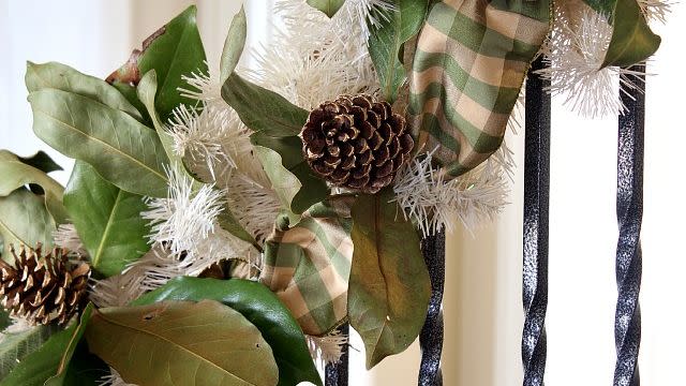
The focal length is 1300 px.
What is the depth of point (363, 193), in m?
0.847
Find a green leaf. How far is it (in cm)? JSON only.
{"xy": [386, 278], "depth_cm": 83.3}
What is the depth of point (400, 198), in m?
0.854
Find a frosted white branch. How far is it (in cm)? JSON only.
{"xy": [451, 193], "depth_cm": 85.3}
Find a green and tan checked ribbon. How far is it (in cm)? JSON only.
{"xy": [313, 265], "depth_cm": 87.6}
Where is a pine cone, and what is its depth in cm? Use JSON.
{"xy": [356, 143], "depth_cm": 81.8}
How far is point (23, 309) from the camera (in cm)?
93.5
